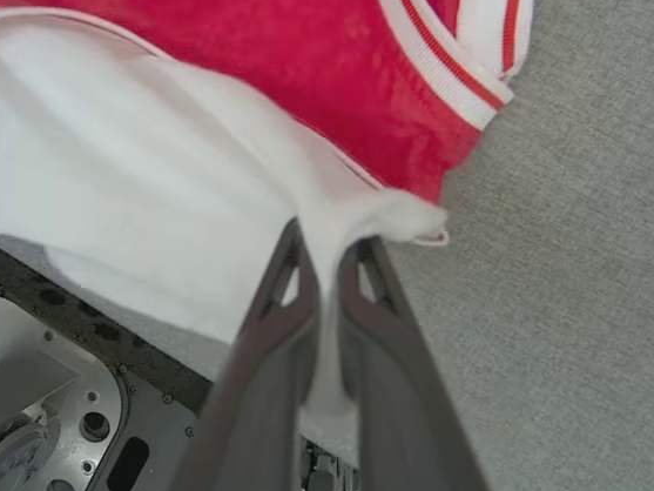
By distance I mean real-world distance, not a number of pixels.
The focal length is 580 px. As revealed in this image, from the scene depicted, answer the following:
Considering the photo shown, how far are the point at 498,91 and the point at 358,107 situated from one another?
48 mm

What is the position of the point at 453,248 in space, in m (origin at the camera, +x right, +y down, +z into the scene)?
(0.045, 0.001, 0.211)

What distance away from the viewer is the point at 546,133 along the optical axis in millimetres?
196

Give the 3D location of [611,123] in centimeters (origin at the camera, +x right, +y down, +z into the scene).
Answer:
(9.5, -4.1, 19.3)

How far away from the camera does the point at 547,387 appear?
0.724ft

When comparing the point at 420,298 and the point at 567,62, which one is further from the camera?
the point at 420,298

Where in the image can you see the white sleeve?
[118,173]

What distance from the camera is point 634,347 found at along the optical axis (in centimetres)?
21.2

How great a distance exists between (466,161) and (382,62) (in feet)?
0.15

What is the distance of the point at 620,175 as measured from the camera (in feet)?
0.65

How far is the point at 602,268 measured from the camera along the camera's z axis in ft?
0.67

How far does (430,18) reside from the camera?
0.19 meters

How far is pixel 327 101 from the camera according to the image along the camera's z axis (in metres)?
0.20

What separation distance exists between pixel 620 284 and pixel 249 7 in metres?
0.17

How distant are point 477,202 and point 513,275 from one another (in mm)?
30

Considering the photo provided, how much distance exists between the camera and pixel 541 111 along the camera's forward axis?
194mm
